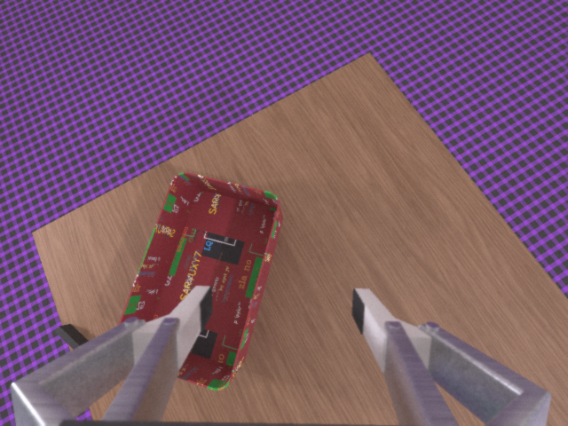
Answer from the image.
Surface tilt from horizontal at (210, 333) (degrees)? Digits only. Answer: 0
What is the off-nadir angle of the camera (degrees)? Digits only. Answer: 14
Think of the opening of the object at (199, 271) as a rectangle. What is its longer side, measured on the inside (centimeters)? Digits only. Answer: 27.9
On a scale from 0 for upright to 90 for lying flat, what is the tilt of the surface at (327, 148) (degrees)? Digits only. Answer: 90
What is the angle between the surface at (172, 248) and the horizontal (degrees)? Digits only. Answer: 89
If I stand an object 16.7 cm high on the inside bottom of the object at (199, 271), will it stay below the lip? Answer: no
